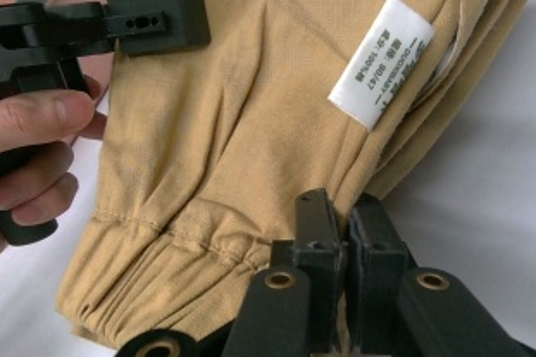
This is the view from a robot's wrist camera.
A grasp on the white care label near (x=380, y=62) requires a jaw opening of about 14 mm.
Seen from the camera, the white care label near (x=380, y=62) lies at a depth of 90 mm.
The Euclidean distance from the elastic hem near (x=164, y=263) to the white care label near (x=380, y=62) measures 97 mm.
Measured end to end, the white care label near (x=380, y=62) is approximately 28 mm.
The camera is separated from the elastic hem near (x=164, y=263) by 132 mm.
